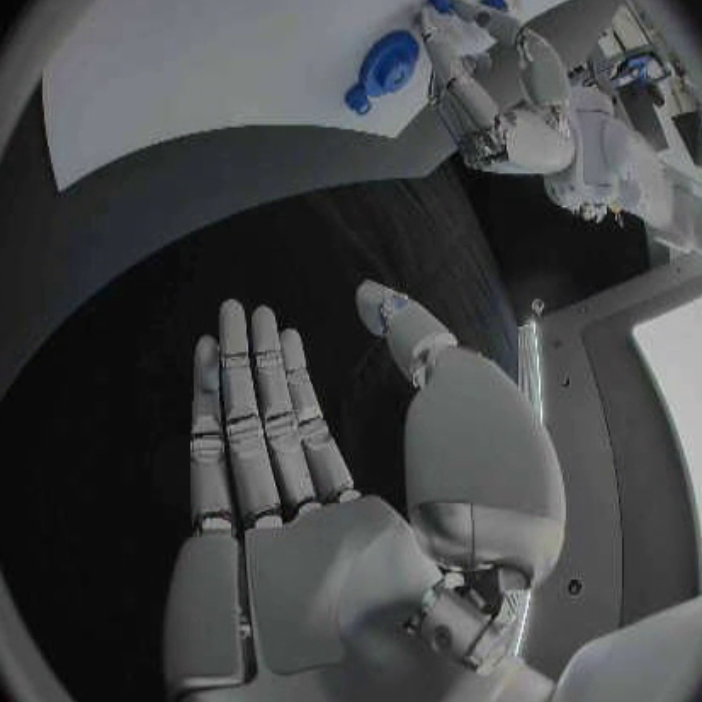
lens-to-point (284, 158) distance - 20.7 cm
lens-to-point (322, 113) distance - 17.4 cm
lens-to-point (247, 131) distance - 14.2 cm
lens-to-point (359, 130) distance - 24.0 cm
lens-to-point (237, 182) distance - 18.8 cm
lens-to-point (398, 130) distance - 29.2 cm
